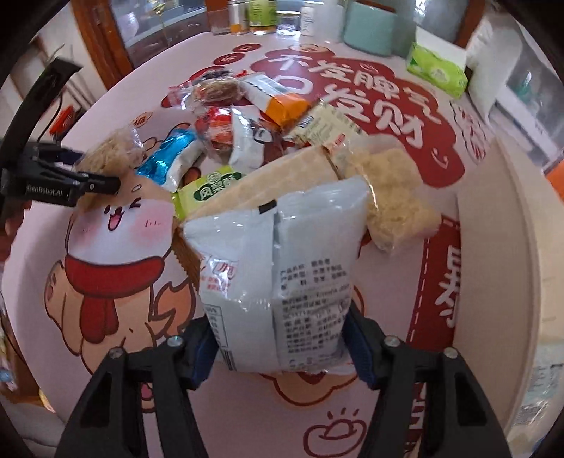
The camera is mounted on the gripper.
### What's the camera's distance to the bag at (112,155), in mm?
about 153 mm

### Give me the depth of the green packet at (208,190). Measure in mm.
about 146 mm

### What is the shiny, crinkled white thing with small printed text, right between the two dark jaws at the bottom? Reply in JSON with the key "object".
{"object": "plastic packet"}

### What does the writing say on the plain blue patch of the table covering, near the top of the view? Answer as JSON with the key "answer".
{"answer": "The patch with writing near the top is dark red, not blue, and its pale lettering is in Chinese characters."}

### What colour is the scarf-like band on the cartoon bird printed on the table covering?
The band is dark red.

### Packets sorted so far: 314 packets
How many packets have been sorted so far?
So far, 314 packets have been sorted.

